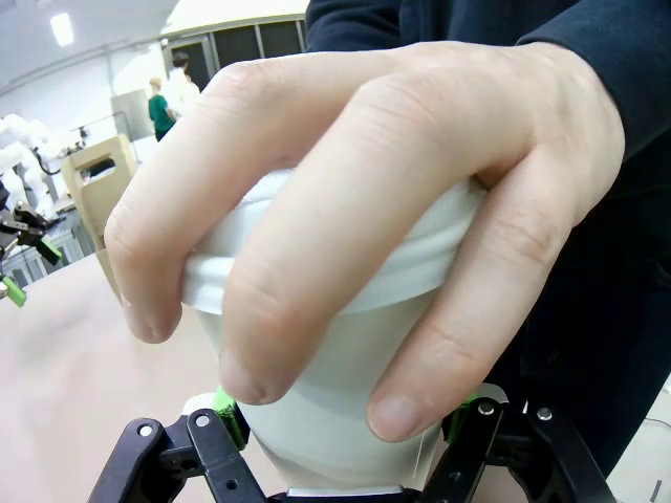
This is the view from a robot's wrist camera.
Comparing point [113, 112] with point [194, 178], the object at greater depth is point [113, 112].
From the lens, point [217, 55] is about 5676 millimetres away.
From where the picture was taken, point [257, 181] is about 77 millimetres away.
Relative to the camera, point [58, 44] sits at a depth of 3366 millimetres.
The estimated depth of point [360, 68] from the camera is 75 millimetres.
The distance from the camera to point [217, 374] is 326 millimetres.
